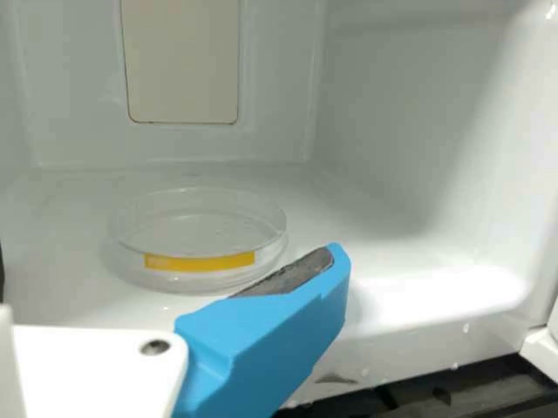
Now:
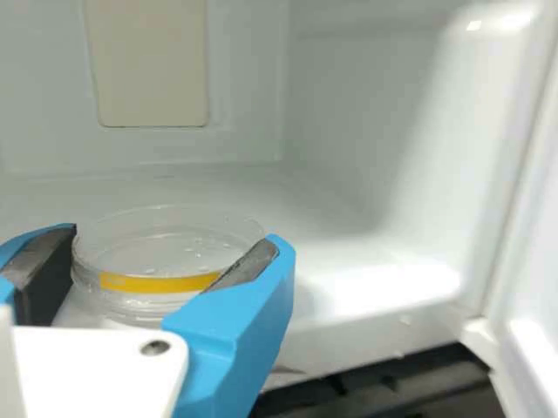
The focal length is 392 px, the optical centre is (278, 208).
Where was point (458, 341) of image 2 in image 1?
[516, 353]
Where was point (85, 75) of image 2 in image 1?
[115, 67]
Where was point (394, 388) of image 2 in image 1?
[448, 402]
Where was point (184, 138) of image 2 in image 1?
[212, 135]
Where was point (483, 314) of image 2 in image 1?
[547, 324]
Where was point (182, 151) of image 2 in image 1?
[210, 148]
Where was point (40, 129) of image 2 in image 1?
[67, 122]
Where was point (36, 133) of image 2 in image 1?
[62, 126]
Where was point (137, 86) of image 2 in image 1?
[167, 80]
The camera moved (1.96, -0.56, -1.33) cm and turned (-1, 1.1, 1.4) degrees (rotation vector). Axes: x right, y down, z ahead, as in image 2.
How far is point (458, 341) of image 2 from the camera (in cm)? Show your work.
In image 1: (516, 353)
Lens distortion: small
Without the rotation = (516, 353) rotated by (1, -1.1, -1.4) degrees = (508, 338)
Disparity in x = 508 - 458 = 50 px
Pixels from centre = 508 - 278 = 230 px
Depth = (focal length × move right - pixels from centre × move ahead) / disparity = (392 × 1.96 - 230 × (-1.33)) / 50 = (768.32 - (-305.9)) / 50 = 1074.22 / 50 = 21.5 cm
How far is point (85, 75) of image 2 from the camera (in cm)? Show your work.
In image 1: (115, 67)
Lens distortion: small
Without the rotation = (115, 67) rotated by (1, -1.1, -1.4) degrees = (101, 62)
Disparity in x = 101 - 85 = 16 px
Pixels from centre = 101 - 278 = -177 px
Depth = (focal length × move right - pixels from centre × move ahead) / disparity = (392 × 1.96 - (-177) × (-1.33)) / 16 = (768.32 - 235.41) / 16 = 532.91 / 16 = 33.3 cm
